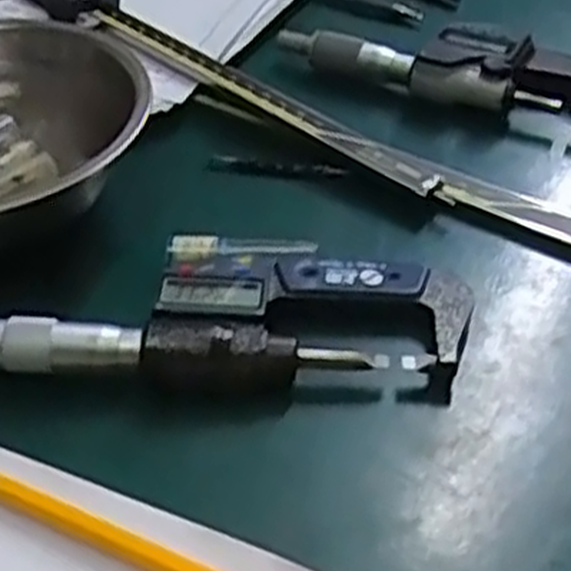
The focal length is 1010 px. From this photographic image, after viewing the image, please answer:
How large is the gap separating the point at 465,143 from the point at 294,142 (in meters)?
0.08

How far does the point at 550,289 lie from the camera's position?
1.219 ft

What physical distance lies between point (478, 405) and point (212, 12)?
9.99 inches

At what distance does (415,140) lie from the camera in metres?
0.43

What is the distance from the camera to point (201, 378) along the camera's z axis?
328 mm

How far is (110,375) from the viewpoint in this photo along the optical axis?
1.090 ft

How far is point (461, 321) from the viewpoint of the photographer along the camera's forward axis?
0.34 m

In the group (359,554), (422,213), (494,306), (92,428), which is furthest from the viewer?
(422,213)

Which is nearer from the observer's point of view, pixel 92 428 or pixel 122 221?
pixel 92 428

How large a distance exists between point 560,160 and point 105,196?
7.68 inches

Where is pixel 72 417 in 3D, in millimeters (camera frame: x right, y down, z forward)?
(-68, 42, 326)

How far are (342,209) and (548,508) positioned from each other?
0.16 meters

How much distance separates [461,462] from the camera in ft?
1.03

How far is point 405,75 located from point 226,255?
140 millimetres

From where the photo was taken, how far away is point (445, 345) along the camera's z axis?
1.101 feet

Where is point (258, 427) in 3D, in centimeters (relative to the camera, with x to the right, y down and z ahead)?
(-0.9, 4.5, 32.3)

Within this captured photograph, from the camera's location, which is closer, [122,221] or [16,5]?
[122,221]

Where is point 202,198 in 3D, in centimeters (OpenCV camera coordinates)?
(-3.5, -3.7, 42.0)

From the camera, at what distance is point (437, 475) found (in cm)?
31.3

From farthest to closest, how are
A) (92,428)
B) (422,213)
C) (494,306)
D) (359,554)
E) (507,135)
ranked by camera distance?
1. (507,135)
2. (422,213)
3. (494,306)
4. (92,428)
5. (359,554)

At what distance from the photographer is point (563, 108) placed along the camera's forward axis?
0.44 meters

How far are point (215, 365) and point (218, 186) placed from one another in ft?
0.38

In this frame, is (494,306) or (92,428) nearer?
(92,428)
